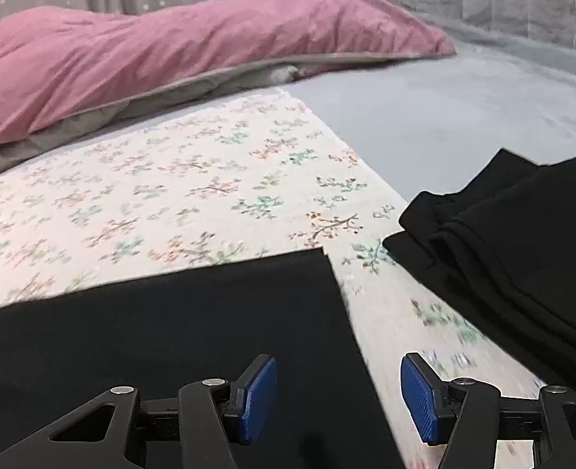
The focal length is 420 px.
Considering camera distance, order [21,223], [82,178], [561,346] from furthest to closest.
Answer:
[82,178] > [21,223] > [561,346]

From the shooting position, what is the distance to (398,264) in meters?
0.27

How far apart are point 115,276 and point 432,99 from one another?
1.595 feet

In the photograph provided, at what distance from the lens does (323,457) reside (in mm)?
163

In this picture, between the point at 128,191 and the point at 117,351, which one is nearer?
the point at 117,351

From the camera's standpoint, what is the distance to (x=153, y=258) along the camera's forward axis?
32.0 centimetres

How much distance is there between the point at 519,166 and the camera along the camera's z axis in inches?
12.56

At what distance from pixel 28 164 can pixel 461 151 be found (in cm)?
69.7

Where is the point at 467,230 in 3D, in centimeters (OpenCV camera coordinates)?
(9.8, -0.3, 21.5)

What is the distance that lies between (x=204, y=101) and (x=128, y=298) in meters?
0.55

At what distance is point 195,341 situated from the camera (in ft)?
0.76

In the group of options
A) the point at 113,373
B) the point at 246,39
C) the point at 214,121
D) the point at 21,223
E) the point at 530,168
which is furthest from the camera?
the point at 246,39

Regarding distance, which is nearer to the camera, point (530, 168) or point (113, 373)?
point (113, 373)

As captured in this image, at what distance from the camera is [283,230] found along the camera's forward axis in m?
0.33

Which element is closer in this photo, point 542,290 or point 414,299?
point 542,290

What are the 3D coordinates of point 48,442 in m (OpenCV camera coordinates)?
(-0.046, 0.037, 0.062)

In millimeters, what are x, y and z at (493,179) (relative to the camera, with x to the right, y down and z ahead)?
(168, -47, 313)

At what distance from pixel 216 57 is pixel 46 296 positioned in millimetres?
552

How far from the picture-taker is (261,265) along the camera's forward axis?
280 mm

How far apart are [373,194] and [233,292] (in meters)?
0.16

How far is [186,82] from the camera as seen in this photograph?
71.2 centimetres

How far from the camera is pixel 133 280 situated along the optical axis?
0.954 feet

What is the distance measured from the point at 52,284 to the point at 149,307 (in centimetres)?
12.4
